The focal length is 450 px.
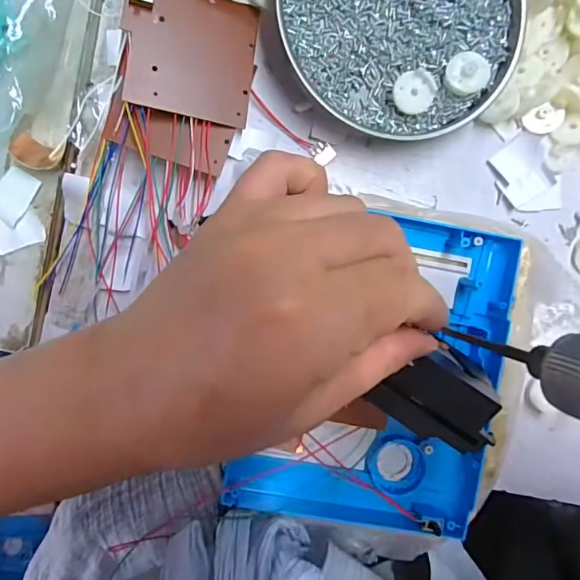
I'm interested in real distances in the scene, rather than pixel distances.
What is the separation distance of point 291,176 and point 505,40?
0.572 ft

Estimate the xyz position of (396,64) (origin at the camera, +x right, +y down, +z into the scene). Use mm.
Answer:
(61, -130, 254)

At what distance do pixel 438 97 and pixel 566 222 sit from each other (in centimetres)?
11.3

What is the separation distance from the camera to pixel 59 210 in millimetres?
250

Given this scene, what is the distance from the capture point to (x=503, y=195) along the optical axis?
28.0cm

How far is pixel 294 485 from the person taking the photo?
0.815 ft

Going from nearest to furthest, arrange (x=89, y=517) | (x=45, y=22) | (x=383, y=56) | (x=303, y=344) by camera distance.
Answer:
(x=303, y=344)
(x=45, y=22)
(x=383, y=56)
(x=89, y=517)

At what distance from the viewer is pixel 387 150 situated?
27.0cm

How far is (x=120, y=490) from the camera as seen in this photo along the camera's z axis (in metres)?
0.340

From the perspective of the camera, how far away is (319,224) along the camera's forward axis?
0.141 metres

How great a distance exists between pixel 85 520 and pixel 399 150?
12.90 inches

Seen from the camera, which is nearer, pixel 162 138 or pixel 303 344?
pixel 303 344

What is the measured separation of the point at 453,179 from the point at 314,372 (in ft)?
0.656

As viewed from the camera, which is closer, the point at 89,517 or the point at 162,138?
the point at 162,138

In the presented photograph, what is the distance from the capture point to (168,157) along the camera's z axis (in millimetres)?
240

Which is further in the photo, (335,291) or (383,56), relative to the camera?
(383,56)

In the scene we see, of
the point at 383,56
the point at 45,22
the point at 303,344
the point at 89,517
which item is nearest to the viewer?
the point at 303,344

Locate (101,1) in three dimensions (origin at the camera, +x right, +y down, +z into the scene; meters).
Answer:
(-0.107, -0.164, 0.238)

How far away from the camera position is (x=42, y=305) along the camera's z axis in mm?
256

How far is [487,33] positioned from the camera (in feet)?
0.819

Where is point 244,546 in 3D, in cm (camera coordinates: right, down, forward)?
(-2.3, 12.4, 23.1)

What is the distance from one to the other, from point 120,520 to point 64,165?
0.241 m

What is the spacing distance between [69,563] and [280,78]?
0.347 metres
